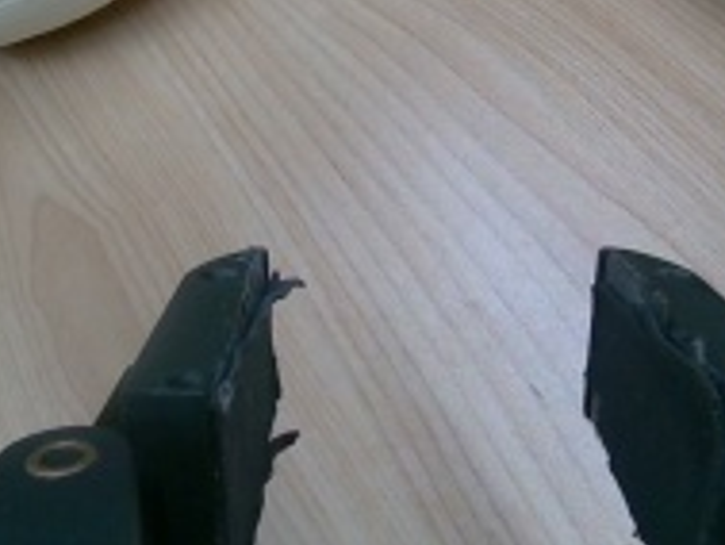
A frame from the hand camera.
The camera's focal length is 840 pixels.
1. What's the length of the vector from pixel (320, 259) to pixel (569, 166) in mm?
66 mm
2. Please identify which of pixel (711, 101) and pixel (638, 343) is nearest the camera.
pixel (638, 343)
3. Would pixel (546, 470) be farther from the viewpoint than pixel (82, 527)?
yep
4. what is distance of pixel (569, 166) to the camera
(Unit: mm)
207 mm
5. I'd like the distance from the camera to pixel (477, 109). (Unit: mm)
222 mm
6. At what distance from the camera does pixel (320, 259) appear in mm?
211 mm
